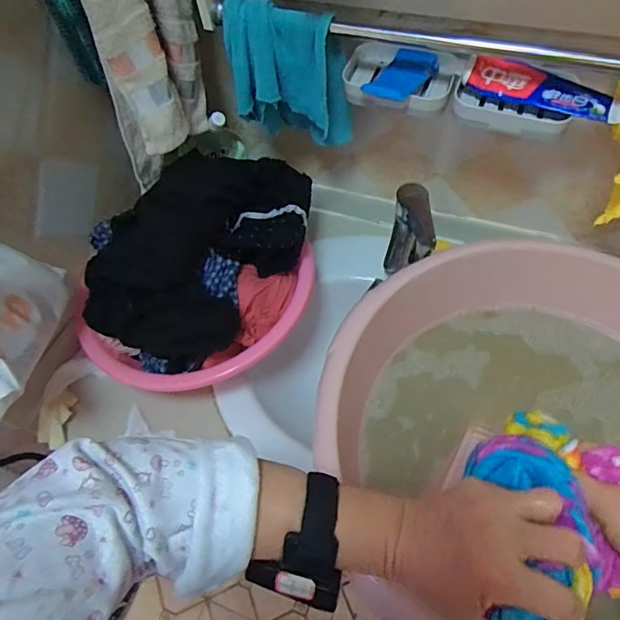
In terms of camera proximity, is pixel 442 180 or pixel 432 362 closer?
pixel 432 362

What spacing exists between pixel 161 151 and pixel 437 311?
397 mm

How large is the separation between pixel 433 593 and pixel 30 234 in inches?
24.71

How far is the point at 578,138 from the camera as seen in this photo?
638 mm

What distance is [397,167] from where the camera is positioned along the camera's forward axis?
0.785 m

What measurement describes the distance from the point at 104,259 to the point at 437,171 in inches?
19.43

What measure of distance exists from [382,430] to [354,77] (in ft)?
1.414

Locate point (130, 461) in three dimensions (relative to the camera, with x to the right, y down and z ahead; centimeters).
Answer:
(-11.3, 9.5, 31.5)

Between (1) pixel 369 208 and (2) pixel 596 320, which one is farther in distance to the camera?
(1) pixel 369 208

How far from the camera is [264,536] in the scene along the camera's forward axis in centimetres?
32.2

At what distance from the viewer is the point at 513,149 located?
26.83 inches

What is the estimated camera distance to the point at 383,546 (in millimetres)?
335

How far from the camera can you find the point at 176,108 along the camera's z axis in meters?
0.575

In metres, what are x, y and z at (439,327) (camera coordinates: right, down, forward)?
(0.170, 0.022, 0.649)

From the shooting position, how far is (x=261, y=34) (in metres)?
0.559

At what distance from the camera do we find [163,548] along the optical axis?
306 mm

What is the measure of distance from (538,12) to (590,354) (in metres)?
0.404

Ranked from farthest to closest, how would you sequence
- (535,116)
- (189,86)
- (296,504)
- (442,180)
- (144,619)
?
(144,619), (442,180), (189,86), (535,116), (296,504)

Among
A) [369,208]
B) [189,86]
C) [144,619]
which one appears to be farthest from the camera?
[144,619]

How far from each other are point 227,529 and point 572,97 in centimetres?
53.2

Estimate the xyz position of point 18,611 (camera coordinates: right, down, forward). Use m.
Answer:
(-0.135, 0.139, 0.233)

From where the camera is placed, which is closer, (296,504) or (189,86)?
(296,504)

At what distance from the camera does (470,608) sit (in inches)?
12.00
